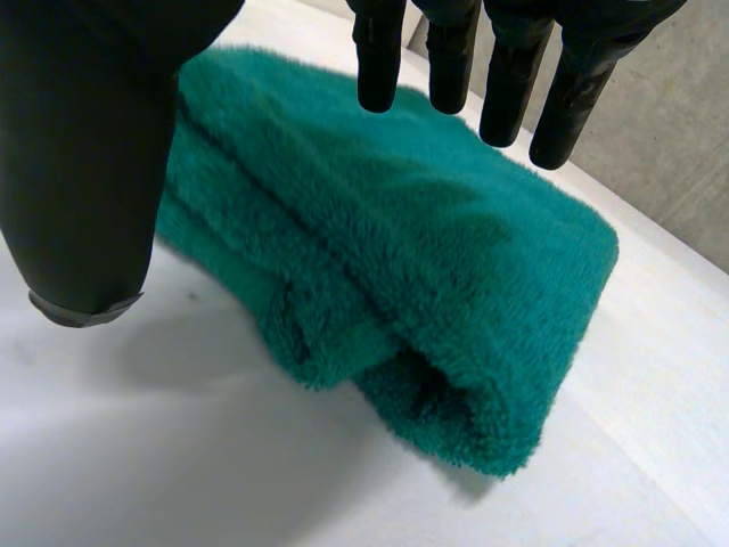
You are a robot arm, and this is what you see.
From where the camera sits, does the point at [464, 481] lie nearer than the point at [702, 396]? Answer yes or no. Yes.
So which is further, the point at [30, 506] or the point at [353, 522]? The point at [353, 522].
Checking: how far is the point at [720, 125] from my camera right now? 0.571 m.
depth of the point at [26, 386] 0.109 m.
